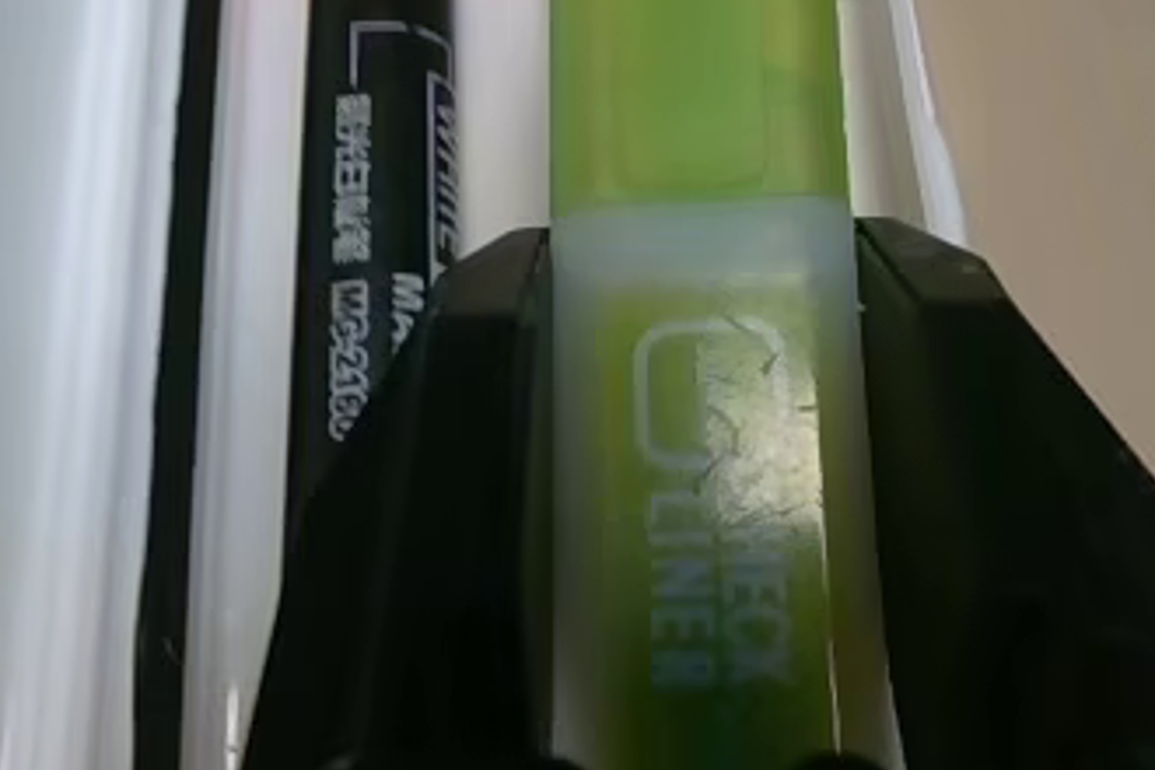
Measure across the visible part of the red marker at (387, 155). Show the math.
True span ≈ 1.7 cm
Opposite edges: (301, 151), (452, 159)
Apparent span = √((452 - 301)² + (159 - 151)²) = 151 px
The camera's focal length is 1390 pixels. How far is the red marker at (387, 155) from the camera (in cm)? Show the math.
Distance from the camera = focal length × true span / apparent span = 1390 × 1.7 / 151 = 15.6 cm
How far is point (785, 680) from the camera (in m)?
0.095
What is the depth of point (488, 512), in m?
0.084
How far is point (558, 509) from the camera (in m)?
0.101
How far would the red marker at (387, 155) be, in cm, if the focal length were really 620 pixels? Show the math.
Distance from the camera = focal length × true span / apparent span = 620 × 1.7 / 151 = 7.0 cm
